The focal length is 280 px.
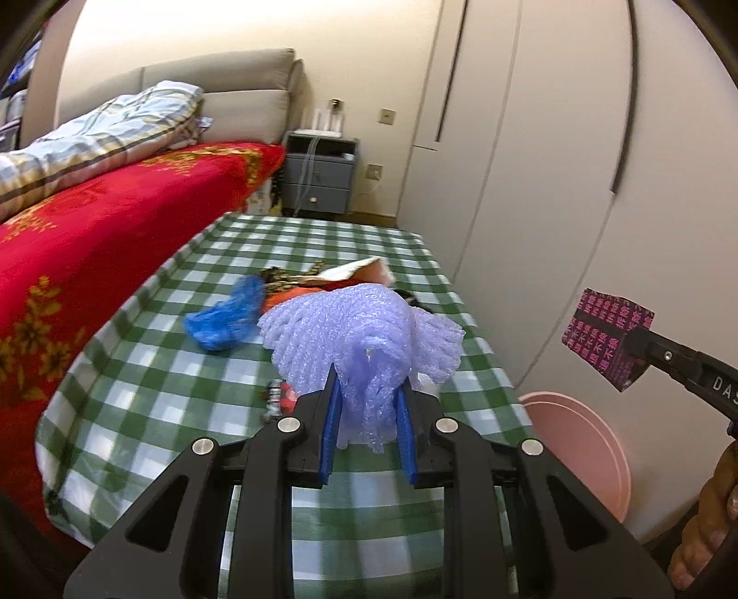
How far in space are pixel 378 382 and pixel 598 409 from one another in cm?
44.9

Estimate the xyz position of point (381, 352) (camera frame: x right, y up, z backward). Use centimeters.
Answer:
(0.4, -1.9, -10.1)

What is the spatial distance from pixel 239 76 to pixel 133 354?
136.3 centimetres

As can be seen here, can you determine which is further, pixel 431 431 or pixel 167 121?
pixel 167 121

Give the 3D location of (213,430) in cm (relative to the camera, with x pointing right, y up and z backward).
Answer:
(-13.0, -10.8, -19.3)

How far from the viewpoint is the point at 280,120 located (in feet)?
3.539

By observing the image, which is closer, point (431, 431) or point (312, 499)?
point (431, 431)

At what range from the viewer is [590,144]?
34.0cm

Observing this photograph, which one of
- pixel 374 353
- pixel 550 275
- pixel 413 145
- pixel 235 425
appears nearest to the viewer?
pixel 374 353

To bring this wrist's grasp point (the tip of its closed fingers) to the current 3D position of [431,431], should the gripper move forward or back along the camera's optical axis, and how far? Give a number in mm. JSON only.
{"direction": "back", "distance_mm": 56}

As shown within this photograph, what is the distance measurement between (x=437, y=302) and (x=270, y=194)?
884mm

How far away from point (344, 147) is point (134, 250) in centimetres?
116.5

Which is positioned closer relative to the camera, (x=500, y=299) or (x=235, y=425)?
(x=235, y=425)

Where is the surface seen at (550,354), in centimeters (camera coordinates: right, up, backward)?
(34.8, -10.3, -46.0)

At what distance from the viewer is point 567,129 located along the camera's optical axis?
1.277 ft

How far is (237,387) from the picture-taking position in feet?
0.777

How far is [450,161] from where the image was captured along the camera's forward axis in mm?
944

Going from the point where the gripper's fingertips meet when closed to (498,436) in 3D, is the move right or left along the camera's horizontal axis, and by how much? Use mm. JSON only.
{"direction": "right", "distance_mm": 128}

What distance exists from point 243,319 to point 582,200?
57.0cm

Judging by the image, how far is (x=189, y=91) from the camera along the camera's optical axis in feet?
2.608

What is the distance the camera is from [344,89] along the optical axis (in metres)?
1.241

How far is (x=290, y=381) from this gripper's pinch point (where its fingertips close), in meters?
0.039

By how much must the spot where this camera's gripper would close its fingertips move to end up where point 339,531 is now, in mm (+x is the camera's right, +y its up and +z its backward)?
(-21, -124, -16)

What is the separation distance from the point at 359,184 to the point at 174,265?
4.500 ft

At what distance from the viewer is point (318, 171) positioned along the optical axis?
117.1cm

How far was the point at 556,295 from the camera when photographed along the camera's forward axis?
456 millimetres

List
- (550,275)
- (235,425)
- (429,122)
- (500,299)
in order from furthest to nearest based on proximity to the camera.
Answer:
(429,122) → (500,299) → (550,275) → (235,425)
